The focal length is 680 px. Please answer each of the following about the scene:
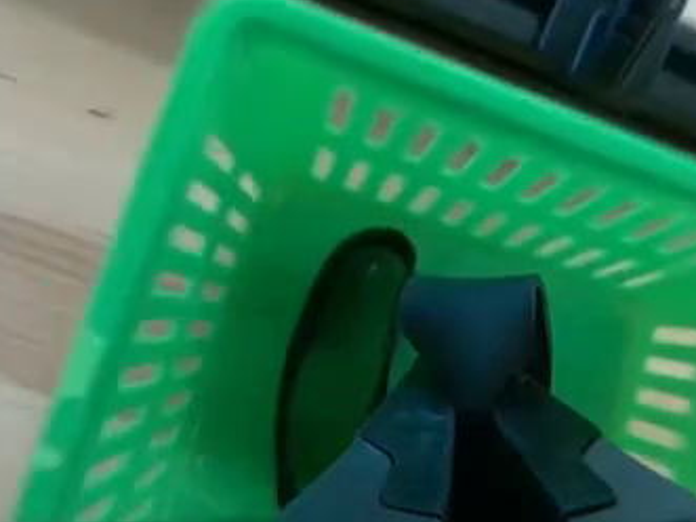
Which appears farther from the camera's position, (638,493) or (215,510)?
(215,510)

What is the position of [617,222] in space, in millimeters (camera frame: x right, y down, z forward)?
(48, -7, 117)

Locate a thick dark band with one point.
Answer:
(476, 329)

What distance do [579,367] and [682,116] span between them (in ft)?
0.190

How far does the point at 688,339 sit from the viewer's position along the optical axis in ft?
0.444

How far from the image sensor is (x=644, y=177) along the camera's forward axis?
100 millimetres

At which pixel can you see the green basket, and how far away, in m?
(257, 158), 0.128 m

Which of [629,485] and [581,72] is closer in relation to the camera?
[629,485]

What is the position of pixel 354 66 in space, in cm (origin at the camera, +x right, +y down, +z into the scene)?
(0.1, -2.7, 9.5)

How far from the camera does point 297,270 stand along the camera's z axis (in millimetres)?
144

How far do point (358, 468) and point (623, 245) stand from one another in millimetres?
83

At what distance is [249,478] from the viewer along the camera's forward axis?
14.2 centimetres

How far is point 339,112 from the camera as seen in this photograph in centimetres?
10.7

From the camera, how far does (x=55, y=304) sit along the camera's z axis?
5.63 inches

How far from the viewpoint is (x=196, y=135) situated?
9.2cm

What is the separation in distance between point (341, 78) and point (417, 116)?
0.013 m

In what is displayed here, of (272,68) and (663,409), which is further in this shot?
(663,409)

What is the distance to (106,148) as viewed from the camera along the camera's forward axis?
0.146 m

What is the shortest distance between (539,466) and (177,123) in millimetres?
61
